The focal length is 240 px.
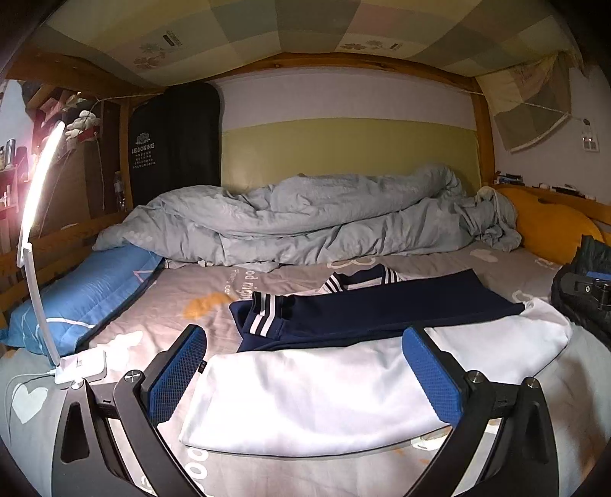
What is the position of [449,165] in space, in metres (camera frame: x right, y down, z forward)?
(0.812, -0.520, 1.067)

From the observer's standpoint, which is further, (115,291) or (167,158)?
(167,158)

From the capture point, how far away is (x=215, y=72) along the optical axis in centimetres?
77.4

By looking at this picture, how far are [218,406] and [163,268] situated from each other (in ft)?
2.361

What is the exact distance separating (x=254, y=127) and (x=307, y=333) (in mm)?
988

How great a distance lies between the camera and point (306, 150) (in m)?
1.025

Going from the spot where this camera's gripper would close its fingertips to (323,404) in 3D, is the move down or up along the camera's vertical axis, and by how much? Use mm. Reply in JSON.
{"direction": "down", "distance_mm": 138}

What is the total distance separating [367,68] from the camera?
891mm

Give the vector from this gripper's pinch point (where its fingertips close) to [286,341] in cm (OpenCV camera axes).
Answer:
(-2.8, 9.1, 20.8)

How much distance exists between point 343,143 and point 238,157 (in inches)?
20.08

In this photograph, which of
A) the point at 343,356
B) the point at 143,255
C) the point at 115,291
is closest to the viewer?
the point at 343,356

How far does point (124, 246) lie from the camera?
65.9 centimetres

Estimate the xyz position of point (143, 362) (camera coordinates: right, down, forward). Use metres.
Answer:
(-0.285, 0.184, 0.310)

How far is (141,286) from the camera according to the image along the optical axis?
0.604 metres

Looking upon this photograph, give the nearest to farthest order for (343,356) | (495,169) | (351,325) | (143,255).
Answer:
(343,356) → (351,325) → (143,255) → (495,169)

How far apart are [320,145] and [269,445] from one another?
111.2cm

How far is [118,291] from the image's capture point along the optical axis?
499 mm

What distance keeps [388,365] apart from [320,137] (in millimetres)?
1023

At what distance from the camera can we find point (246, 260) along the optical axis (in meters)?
0.733

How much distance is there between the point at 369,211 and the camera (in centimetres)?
74.8

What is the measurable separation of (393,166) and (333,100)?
1.469 ft

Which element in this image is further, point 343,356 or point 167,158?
point 167,158

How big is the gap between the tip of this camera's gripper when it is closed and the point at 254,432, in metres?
0.176

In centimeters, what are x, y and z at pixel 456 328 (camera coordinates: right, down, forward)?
(24.9, 11.6, 31.6)

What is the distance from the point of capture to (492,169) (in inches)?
40.47

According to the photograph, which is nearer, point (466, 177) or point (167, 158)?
point (167, 158)

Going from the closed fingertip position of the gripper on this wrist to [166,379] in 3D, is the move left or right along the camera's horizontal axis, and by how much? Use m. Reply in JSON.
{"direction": "left", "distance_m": 0.051}
